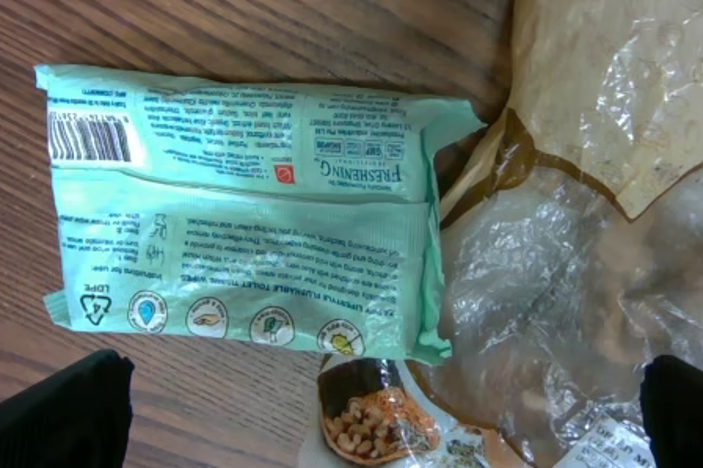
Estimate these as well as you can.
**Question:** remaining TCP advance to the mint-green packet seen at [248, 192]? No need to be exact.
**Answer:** Looks like 49 mm.

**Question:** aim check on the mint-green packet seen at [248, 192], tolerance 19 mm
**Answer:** no

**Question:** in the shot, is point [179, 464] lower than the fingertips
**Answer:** Yes.

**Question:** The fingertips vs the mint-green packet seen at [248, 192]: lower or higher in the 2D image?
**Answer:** In the 2D image, the fingertips appear lower than the mint-green packet seen at [248, 192].

